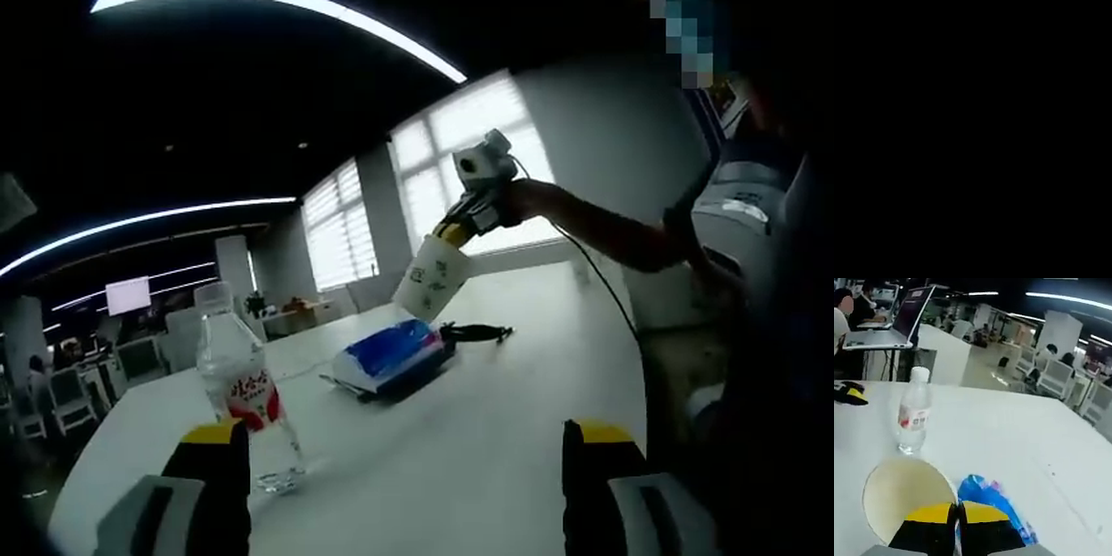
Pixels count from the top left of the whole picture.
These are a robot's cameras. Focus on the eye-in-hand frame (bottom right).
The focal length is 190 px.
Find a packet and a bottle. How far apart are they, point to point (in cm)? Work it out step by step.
Packet: pixel (981, 492), depth ≈ 25.1 cm
Bottle: pixel (913, 412), depth ≈ 33.1 cm
Difference in the image plane ≈ 15.9 cm
Depth difference = 33.1 − 25.1 = 8.0 cm
Distance = √(difference in the image plane² + depth difference²) = √(15.9² + 8.0²) = 17.8 cm
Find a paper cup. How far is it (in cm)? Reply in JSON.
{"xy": [908, 499], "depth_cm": 12.4}
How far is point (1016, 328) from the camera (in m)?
4.624
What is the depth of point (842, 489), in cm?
26.7
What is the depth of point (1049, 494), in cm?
36.3
